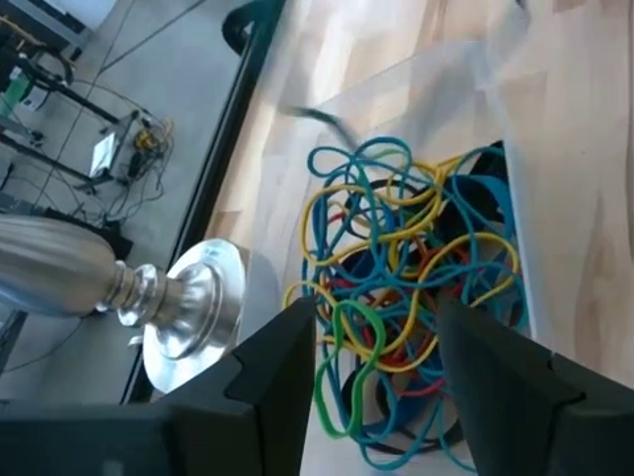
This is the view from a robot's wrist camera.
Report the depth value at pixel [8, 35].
103.9 inches
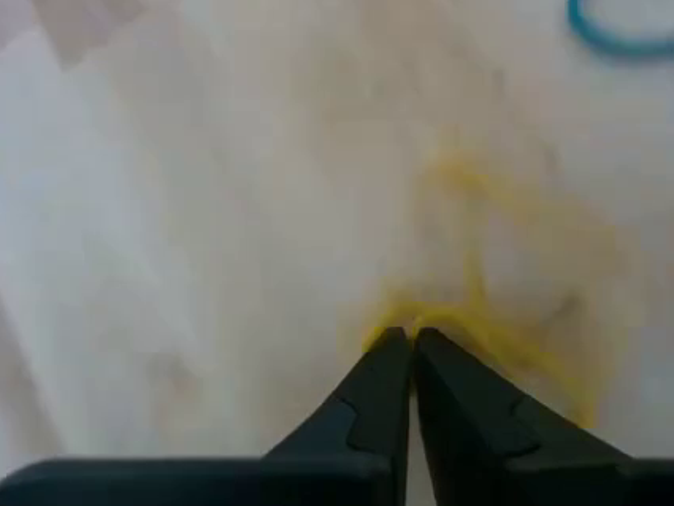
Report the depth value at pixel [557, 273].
4.1 inches
